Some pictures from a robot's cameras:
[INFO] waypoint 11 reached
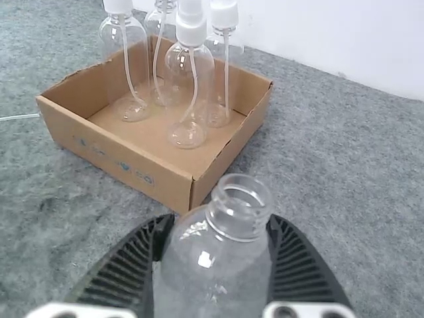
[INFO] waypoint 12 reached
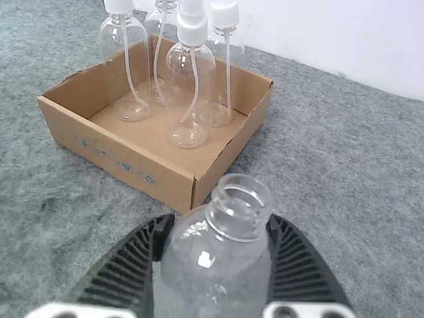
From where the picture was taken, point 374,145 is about 33.9 centimetres away.
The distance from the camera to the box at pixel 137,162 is 22.8 centimetres.
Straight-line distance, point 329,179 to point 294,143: 5.5 centimetres.
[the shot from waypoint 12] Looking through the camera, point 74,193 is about 25.1 centimetres away.
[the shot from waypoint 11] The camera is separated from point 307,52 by 43.3 centimetres.
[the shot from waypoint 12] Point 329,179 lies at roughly 29.5 centimetres from the camera.
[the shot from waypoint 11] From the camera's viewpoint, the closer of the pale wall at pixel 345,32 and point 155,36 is point 155,36.
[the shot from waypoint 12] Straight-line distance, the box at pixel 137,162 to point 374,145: 26.4 centimetres.
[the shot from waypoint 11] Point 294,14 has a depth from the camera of 40.8 centimetres.
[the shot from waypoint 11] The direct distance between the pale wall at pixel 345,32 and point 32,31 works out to 43.0 centimetres.
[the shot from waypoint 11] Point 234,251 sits 11.3 centimetres from the camera.
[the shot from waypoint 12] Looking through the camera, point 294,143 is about 32.5 centimetres away.
